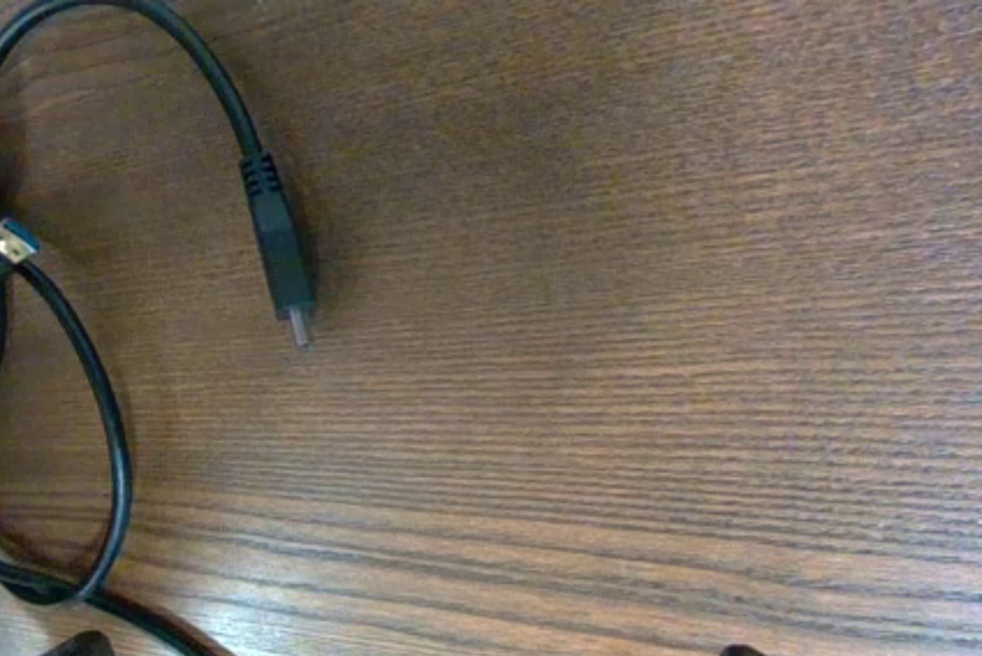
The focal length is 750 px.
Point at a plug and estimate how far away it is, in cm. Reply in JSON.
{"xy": [279, 239], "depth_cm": 19.8}
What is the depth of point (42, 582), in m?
0.28
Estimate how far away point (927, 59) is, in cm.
14.1
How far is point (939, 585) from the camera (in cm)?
15.2
